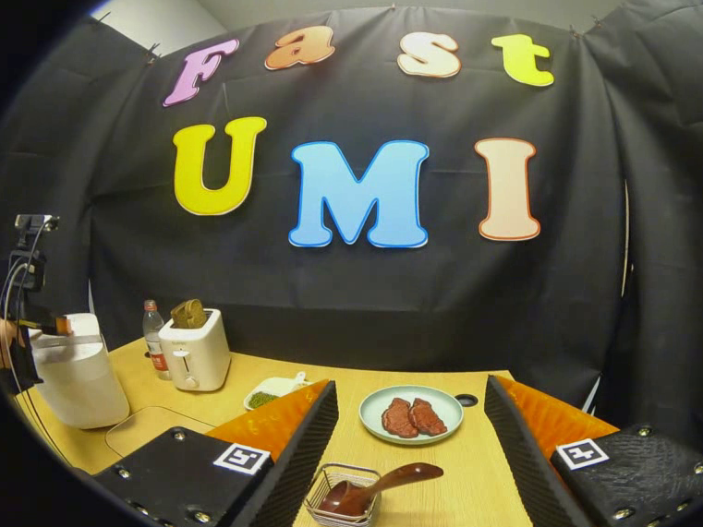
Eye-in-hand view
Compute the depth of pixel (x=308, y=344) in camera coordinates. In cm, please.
79.1 cm, roughly.

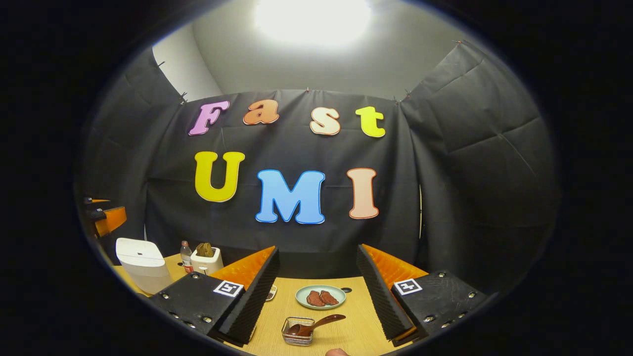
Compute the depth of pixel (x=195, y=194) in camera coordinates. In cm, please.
74.5 cm, roughly.

